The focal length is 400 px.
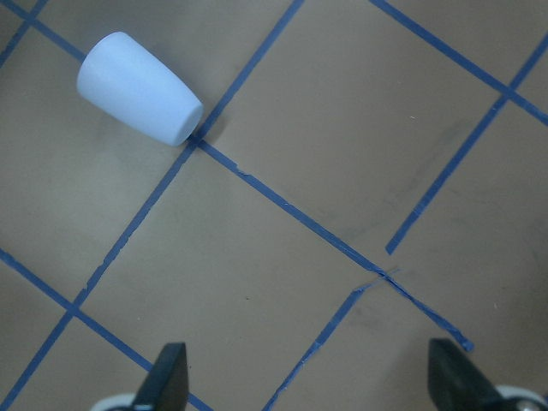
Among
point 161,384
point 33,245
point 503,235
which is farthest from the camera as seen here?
point 33,245

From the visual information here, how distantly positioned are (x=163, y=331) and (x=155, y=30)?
339 millimetres

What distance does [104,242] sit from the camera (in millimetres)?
450

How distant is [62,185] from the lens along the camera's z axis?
45.2cm

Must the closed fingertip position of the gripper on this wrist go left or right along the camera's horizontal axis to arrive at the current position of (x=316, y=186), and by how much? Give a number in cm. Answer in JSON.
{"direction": "right", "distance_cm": 3.3}

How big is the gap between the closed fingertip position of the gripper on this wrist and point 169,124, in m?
0.289

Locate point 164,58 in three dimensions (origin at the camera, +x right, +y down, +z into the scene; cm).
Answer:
(-12.3, -16.6, 44.5)

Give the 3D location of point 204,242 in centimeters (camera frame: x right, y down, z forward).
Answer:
(-7.9, 4.0, 44.4)

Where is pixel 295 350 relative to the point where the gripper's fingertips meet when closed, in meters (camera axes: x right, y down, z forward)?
(0.011, 0.101, 0.280)

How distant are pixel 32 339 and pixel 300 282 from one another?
0.315 metres

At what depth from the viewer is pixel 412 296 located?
433 mm

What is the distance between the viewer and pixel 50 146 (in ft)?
1.484

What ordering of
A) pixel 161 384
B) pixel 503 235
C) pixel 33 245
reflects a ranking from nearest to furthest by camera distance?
pixel 161 384 → pixel 503 235 → pixel 33 245

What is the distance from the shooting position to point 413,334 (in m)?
0.433

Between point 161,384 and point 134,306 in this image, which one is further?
point 134,306

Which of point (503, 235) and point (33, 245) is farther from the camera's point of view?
point (33, 245)

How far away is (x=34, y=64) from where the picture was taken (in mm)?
452

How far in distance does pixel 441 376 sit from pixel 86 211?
420 mm

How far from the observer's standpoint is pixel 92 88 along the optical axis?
0.380 metres

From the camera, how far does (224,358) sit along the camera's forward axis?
1.458 feet

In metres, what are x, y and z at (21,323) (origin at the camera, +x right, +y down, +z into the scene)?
(-0.293, 0.134, 0.457)

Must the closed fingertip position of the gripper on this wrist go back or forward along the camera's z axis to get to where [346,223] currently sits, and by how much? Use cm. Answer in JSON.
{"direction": "forward", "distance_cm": 27.5}

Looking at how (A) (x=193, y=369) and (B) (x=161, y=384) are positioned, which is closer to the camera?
(B) (x=161, y=384)

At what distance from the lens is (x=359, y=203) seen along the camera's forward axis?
1.425 ft

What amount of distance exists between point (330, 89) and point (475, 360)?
33.5cm

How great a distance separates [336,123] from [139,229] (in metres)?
0.249

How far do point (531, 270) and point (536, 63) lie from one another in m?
0.221
